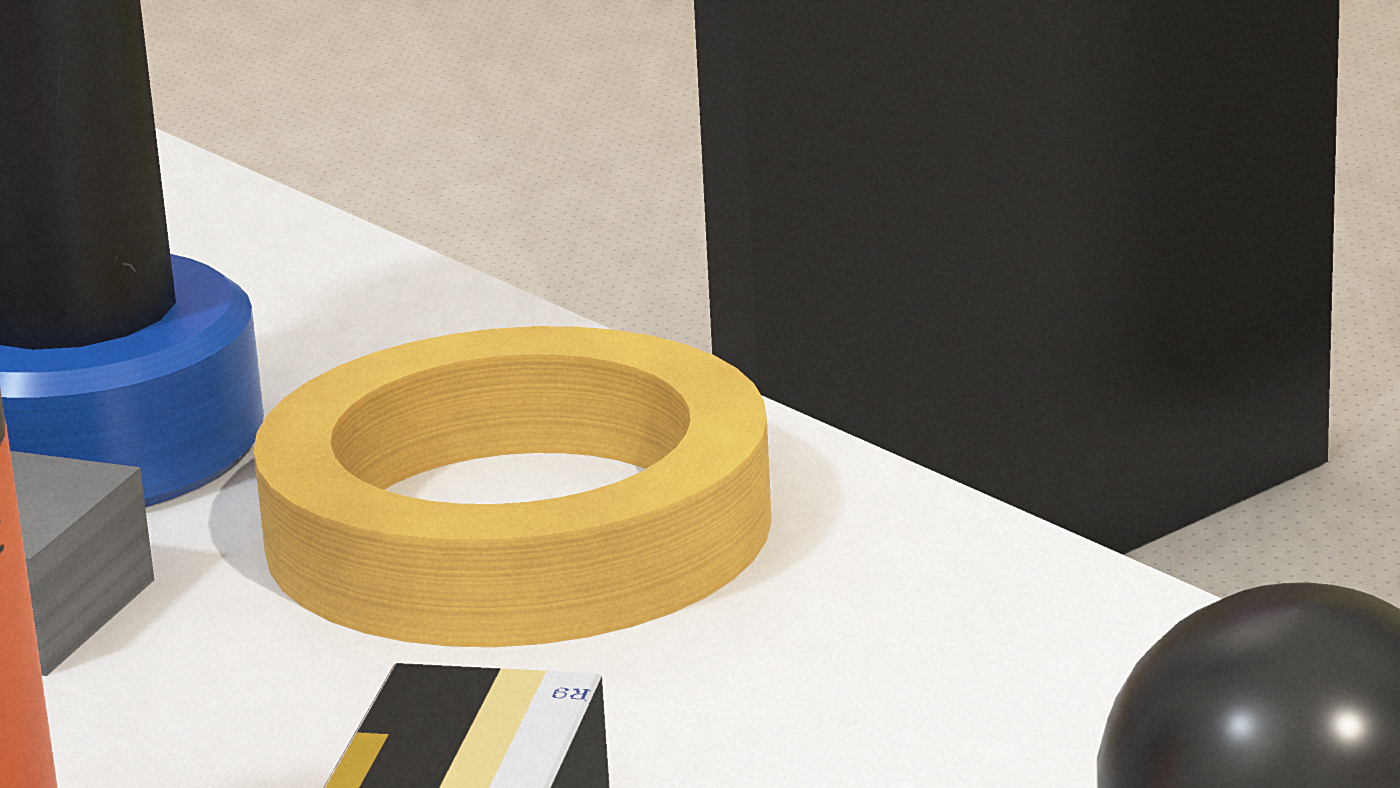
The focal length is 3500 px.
Please report the distance between the lens and the point at (869, 784). I need it in cm.
64 centimeters.
Please report the distance between the lens and the point at (1285, 530). I need it in cm.
269 centimeters.
Please report the distance between the lens and the point at (1330, 578). I need it in cm.
261 centimeters.
Please report the distance between the lens and the point at (436, 268). I need it in cm.
89 centimeters.
Please report the distance between the lens and the point at (212, 362). I need it in cm.
76 centimeters.
